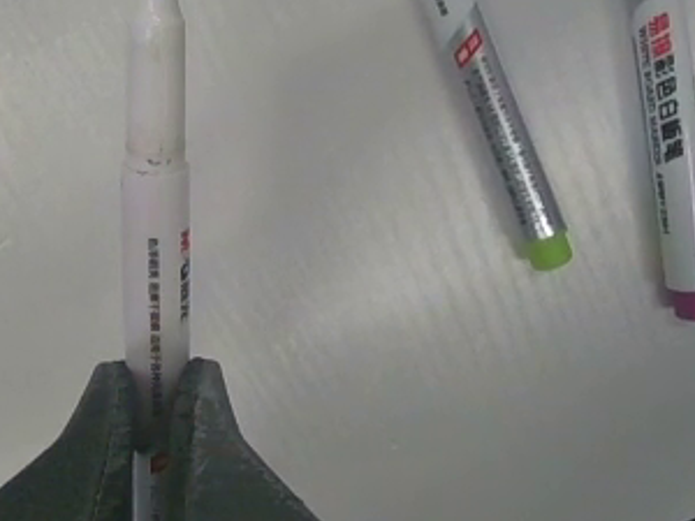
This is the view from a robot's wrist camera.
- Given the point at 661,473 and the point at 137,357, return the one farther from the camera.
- That's the point at 661,473.
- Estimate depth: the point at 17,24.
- I'd say 0.172m.
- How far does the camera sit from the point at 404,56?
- I'd say 0.187m.
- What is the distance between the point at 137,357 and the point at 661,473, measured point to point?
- Looks like 0.140m.
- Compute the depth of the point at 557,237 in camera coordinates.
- Its depth is about 0.195m.
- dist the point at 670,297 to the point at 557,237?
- Approximately 0.034m.
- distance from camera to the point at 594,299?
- The depth is 0.208m.
